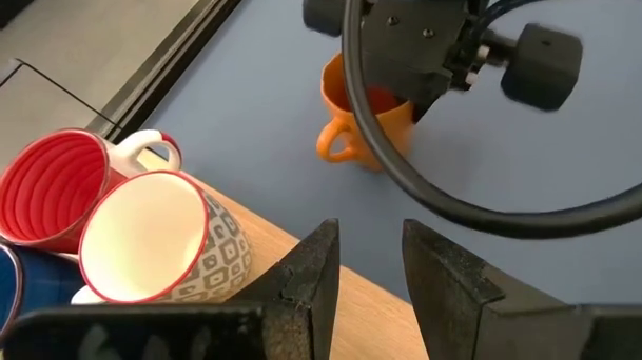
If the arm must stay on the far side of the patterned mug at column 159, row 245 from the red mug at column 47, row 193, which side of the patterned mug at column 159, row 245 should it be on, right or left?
right
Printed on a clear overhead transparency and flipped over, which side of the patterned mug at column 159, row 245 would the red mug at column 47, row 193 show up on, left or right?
right
